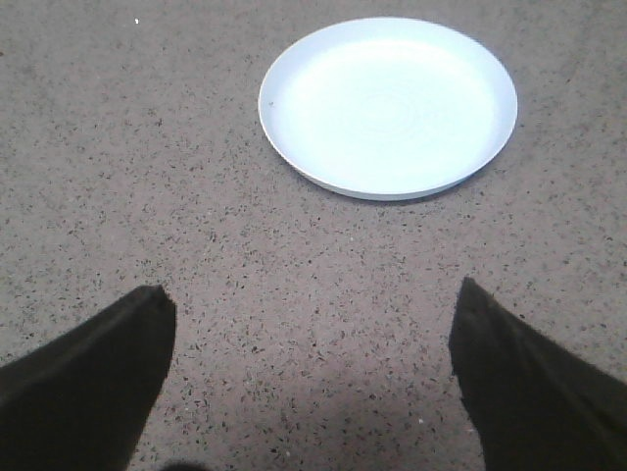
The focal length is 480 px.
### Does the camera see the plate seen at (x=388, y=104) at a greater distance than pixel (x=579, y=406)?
Yes.

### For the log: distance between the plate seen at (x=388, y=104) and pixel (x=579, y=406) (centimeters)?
About 32.4 centimeters.

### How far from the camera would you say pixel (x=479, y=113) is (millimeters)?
About 358 millimeters.

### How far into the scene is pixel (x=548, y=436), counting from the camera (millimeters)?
About 75 millimeters.

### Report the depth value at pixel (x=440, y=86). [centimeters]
About 38.0 centimeters.

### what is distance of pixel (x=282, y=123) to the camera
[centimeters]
About 35.9 centimeters.

